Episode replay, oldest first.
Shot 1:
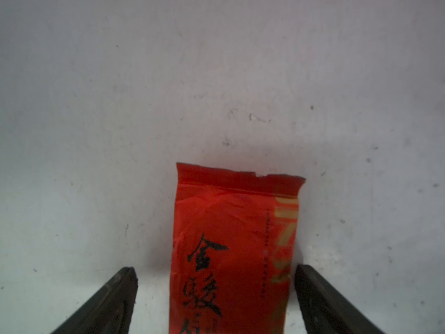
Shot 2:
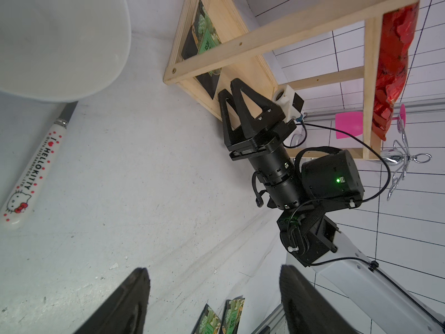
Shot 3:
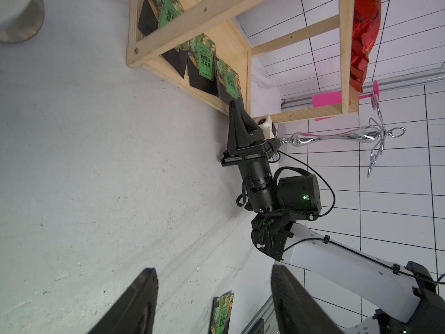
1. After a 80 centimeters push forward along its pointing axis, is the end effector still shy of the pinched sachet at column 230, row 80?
No.
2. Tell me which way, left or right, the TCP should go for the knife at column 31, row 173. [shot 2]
left
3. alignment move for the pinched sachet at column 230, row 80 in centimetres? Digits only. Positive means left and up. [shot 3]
-4.4, 6.4
